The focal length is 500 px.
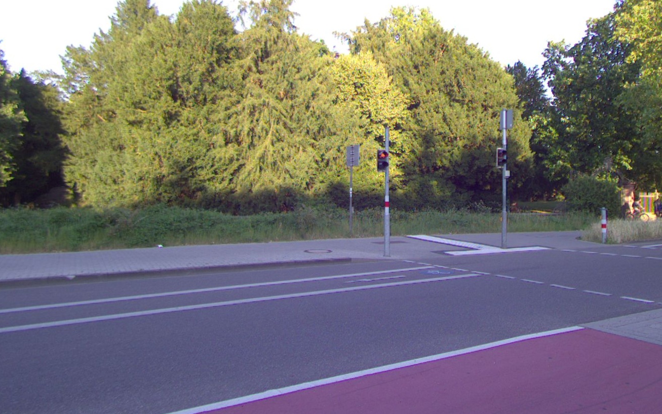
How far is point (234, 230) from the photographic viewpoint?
1699cm

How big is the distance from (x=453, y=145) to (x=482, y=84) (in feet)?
27.5

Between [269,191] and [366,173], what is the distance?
6794 millimetres

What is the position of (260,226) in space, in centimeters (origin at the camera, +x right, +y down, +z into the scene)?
(-246, 64, 1782)

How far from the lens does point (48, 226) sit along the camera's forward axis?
49.5 feet

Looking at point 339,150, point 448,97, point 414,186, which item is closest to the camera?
point 339,150

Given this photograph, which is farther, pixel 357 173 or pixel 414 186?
pixel 414 186

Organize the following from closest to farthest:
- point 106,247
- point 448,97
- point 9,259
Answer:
point 9,259
point 106,247
point 448,97

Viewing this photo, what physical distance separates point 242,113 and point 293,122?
359cm

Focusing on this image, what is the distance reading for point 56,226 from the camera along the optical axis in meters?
15.2

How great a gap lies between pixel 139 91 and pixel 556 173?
37978 millimetres

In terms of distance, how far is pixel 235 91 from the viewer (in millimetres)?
37827

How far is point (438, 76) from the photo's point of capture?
135 ft

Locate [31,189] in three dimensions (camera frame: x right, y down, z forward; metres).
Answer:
(-41.32, -2.38, 72.28)

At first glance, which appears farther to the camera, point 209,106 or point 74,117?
point 74,117

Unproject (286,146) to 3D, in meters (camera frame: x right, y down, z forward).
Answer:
(-3.10, -4.08, 35.20)

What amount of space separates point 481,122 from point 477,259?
26839 millimetres

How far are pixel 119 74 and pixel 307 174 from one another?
16769 mm

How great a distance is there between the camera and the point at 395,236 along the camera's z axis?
59.7ft

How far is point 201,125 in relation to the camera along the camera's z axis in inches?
1400

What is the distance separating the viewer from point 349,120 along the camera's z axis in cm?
3549

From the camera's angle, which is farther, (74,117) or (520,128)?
(74,117)

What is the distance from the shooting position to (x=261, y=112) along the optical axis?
34479 mm
